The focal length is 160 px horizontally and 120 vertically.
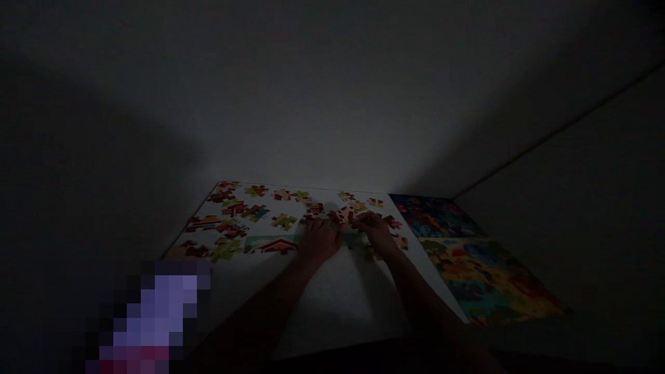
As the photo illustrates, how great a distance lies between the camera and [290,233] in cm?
39.4

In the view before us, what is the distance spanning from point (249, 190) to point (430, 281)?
1.831ft

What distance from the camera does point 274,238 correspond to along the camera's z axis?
0.37 metres

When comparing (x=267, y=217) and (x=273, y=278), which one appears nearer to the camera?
(x=273, y=278)

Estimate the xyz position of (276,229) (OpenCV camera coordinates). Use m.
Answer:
(-0.130, 0.134, 0.392)

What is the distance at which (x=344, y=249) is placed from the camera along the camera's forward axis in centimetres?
38.1

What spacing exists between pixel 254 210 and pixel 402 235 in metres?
0.43

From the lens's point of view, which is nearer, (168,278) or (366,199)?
(168,278)

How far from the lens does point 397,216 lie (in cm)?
53.6

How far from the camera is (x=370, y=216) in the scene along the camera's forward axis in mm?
388

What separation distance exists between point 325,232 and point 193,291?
10.72 inches

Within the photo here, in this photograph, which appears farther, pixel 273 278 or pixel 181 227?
pixel 181 227

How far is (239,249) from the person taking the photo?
13.18 inches

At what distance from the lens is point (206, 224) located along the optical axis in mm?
366

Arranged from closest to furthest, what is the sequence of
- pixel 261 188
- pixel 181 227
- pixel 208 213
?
1. pixel 181 227
2. pixel 208 213
3. pixel 261 188

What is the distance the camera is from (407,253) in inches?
16.44

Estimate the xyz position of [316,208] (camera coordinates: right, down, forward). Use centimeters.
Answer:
(-4.0, 8.3, 47.9)

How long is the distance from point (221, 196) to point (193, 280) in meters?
0.25

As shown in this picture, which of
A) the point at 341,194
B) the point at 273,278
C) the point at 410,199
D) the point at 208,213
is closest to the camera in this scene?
the point at 273,278

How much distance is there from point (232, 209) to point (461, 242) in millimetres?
685

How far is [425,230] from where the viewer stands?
51.0 cm

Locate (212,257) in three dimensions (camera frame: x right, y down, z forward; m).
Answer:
(-0.226, 0.180, 0.312)

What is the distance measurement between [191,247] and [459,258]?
65.7cm
